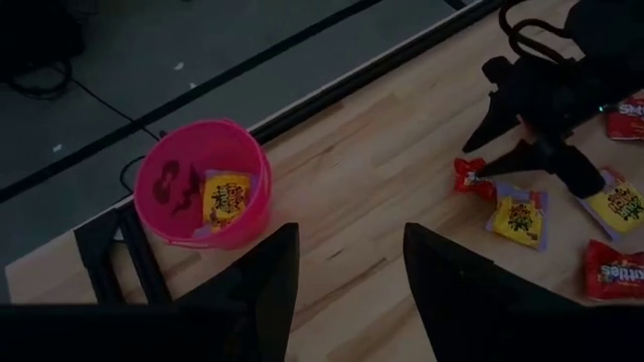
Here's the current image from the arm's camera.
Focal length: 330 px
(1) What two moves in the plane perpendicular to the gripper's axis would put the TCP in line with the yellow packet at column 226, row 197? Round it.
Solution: You'd move 5 inches left and 4 inches down.
